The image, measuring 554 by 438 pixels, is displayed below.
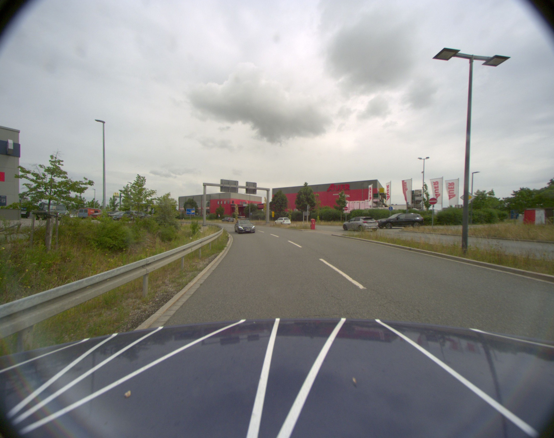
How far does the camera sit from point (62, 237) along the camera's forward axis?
10.1 m

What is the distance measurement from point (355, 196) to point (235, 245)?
51155 mm

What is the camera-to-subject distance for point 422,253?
7711 millimetres

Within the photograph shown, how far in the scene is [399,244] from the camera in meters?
9.83

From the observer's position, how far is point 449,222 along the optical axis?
26.6 metres

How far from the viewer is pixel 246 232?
67.2 ft

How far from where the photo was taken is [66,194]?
30.4ft

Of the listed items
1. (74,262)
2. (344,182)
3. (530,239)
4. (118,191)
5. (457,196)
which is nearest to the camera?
(74,262)

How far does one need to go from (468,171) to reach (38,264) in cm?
1671

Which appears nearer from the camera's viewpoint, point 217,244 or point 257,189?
point 217,244

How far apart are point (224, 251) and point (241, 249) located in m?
1.02

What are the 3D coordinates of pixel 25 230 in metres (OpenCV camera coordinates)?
(-12.73, 0.46, 9.83)

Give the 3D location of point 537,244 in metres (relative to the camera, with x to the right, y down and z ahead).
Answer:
(12.08, 1.08, 9.05)

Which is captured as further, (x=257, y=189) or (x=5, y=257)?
(x=257, y=189)

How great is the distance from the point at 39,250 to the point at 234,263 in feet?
28.2

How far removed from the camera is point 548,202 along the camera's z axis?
1493 inches

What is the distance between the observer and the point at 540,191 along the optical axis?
46.9 meters

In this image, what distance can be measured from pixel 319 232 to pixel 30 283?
1838 centimetres

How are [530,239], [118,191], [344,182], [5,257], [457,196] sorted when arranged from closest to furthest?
[5,257] < [530,239] < [118,191] < [457,196] < [344,182]

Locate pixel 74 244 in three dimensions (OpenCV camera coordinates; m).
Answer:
(-11.42, 1.29, 10.90)

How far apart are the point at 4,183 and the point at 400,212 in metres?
41.0

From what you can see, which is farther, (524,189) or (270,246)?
(524,189)

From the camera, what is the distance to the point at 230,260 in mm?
8109
